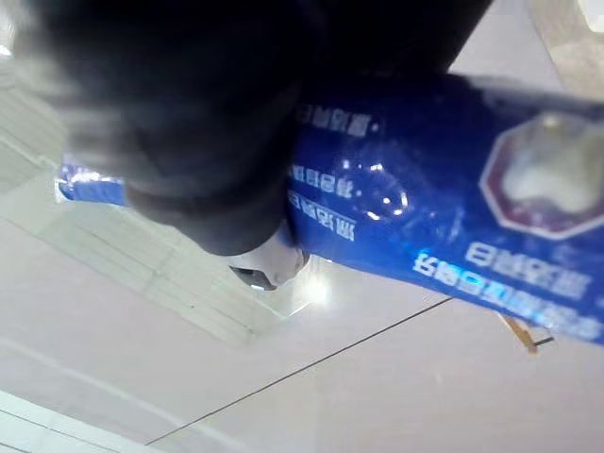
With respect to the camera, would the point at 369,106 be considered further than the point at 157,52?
Yes

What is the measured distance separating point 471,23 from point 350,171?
4.2 centimetres

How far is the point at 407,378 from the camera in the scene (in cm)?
71.4

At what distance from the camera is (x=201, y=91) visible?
0.046 meters

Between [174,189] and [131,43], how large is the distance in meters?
0.029

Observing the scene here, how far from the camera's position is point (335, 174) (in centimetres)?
7.2

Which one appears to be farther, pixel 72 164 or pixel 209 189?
pixel 72 164

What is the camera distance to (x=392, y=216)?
67 mm

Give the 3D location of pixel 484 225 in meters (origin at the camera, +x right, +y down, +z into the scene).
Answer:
(0.038, -0.002, 0.057)

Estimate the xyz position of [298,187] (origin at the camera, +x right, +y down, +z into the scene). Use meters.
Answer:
(0.001, -0.014, 0.078)

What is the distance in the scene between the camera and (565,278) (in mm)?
52

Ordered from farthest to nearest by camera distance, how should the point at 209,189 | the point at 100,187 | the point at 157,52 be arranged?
the point at 100,187 > the point at 209,189 > the point at 157,52

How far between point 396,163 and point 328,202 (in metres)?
0.019

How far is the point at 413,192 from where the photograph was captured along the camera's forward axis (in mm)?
63

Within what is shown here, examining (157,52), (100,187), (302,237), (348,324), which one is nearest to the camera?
(157,52)

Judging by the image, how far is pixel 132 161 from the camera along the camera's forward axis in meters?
0.055

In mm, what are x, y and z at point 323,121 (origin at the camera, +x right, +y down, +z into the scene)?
(7, -29, 71)

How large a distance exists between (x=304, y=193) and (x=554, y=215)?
0.052 metres

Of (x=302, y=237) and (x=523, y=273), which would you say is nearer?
(x=523, y=273)

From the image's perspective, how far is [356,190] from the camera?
2.75 inches

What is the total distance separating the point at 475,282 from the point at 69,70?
80 millimetres

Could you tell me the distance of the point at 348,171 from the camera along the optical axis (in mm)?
70
